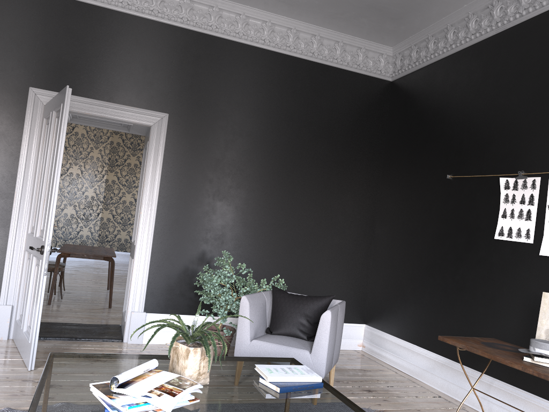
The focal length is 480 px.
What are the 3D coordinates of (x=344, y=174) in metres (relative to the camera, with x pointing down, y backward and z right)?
(-0.53, -6.03, 0.89)

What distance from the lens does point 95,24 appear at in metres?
5.02

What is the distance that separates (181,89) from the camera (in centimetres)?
533

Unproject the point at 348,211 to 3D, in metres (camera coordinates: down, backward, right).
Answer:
(-0.05, -6.06, 0.94)

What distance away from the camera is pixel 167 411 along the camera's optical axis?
1.83 m

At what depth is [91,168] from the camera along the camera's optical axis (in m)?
13.2

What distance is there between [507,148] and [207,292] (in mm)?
3216

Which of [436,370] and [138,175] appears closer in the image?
[436,370]

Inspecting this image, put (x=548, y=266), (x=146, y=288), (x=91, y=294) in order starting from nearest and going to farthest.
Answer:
(x=548, y=266)
(x=146, y=288)
(x=91, y=294)

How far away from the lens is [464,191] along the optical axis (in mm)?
4763

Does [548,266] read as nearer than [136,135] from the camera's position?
Yes

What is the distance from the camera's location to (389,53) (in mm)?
6158

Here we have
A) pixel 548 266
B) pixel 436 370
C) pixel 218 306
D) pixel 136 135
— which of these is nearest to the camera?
pixel 548 266

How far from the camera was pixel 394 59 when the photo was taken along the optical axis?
6189 millimetres

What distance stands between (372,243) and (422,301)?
1.21 metres

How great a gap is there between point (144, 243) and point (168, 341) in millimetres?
1110

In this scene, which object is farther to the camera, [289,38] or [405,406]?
[289,38]

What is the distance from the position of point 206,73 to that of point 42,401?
4231 mm

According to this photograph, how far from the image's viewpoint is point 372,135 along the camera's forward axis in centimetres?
618

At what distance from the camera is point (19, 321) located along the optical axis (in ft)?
15.1

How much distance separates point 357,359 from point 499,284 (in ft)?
6.68

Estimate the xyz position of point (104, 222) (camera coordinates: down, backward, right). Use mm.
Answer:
(196, -13581, -4848)

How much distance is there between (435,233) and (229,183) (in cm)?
235
